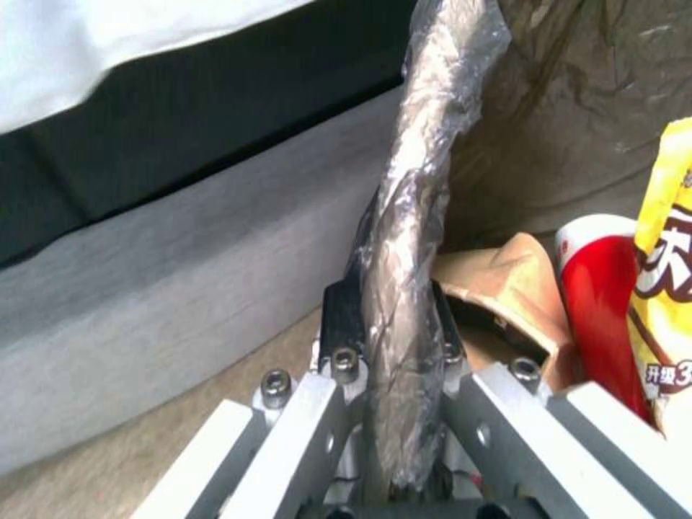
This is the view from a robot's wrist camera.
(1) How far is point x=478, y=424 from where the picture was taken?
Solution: around 9 centimeters
